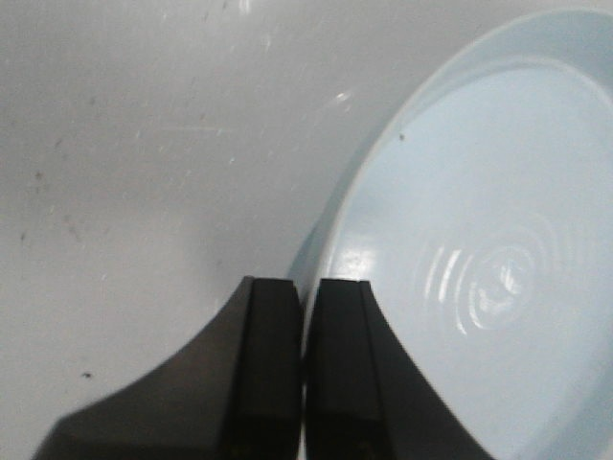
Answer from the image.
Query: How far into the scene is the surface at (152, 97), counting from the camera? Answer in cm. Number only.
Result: 16.1
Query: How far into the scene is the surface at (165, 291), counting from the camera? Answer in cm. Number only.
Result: 17.1
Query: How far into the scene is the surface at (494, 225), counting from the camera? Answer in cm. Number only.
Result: 16.8
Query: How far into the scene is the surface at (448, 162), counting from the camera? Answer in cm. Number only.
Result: 15.6
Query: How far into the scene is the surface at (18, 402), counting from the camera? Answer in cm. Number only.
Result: 16.5
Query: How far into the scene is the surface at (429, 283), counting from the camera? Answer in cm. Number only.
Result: 16.4
